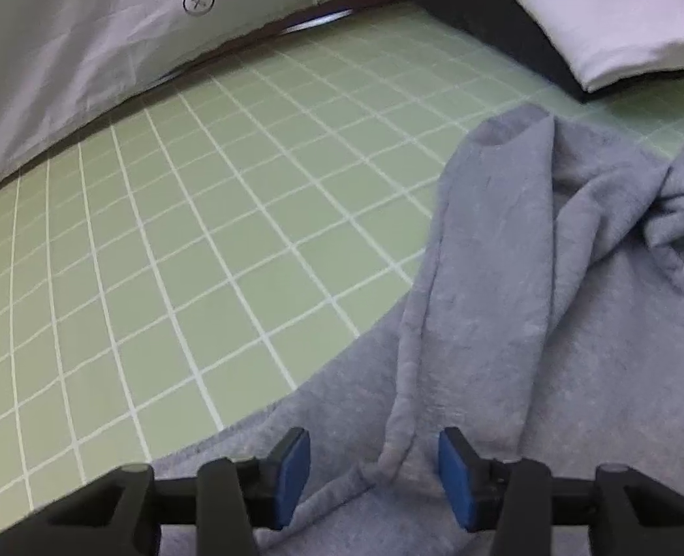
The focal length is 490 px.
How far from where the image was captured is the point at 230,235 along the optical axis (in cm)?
28.9

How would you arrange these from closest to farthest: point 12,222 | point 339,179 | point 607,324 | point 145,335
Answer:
point 607,324
point 145,335
point 339,179
point 12,222

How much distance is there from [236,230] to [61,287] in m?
0.130

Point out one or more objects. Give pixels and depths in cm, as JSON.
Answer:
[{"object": "green gridded mat", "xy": [139, 256], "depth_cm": 29.3}, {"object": "crumpled grey cotton garment", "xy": [596, 355], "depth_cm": 19.4}]

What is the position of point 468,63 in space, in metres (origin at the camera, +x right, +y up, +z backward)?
(0.111, 0.198, -0.403)

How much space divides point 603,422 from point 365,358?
0.347ft

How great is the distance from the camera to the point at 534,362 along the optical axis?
0.600ft

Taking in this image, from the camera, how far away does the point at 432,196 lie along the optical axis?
28.4 centimetres

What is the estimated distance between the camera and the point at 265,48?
497 mm

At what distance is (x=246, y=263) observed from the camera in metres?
0.271

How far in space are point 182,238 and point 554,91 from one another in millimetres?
311

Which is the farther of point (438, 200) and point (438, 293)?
point (438, 200)

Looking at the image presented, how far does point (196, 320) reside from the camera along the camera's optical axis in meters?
0.248

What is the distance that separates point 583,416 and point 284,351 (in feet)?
0.453

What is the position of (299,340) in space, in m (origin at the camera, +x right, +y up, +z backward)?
(-0.020, -0.029, -0.230)

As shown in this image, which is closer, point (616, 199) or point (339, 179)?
point (616, 199)

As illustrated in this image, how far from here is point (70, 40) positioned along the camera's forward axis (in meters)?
0.380

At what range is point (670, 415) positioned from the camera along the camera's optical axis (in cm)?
16.9
